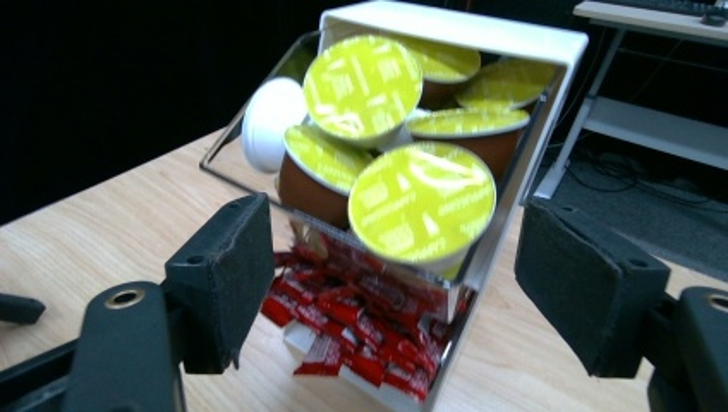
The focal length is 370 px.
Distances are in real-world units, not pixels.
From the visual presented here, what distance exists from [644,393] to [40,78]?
1.217m

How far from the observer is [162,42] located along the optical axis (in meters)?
1.035

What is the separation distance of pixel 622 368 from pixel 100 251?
1.513 feet

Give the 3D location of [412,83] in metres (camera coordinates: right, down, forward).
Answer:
(0.022, -0.054, 0.163)

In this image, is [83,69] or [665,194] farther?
[665,194]

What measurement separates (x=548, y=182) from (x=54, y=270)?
1.711 m

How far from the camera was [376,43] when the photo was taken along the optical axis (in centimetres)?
17.4

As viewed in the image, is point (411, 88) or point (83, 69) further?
point (83, 69)

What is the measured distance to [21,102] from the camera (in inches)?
33.66

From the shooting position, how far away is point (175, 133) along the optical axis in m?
1.194

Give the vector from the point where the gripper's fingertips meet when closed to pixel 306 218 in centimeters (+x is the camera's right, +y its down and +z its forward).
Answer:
(-3.2, -0.3, 3.9)

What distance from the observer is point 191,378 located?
0.295 meters

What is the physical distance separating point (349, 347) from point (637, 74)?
1783 mm

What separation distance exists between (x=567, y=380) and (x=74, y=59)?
45.83 inches

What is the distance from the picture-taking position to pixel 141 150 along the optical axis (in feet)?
3.714

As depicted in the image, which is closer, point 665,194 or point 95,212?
point 95,212

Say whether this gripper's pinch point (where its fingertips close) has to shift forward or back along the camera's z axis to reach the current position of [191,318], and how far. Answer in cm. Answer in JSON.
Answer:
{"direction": "back", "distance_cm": 4.1}

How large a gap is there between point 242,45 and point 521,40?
124.2 centimetres

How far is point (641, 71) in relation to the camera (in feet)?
4.805

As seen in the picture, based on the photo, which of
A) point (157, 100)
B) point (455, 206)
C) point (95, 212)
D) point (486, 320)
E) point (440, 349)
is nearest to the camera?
point (455, 206)

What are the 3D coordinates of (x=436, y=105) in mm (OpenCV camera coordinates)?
(44, -60, 218)

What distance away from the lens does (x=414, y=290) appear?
203 millimetres

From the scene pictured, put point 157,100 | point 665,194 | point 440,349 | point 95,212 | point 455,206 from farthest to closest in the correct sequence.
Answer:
point 665,194, point 157,100, point 95,212, point 440,349, point 455,206

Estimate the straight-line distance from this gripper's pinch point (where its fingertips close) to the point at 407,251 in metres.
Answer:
0.017

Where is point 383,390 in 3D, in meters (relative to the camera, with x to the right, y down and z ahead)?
(0.017, 0.145, 0.294)

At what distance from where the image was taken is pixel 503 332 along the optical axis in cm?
34.4

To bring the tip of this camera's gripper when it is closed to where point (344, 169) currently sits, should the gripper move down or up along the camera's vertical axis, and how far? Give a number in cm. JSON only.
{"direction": "up", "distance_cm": 2.4}
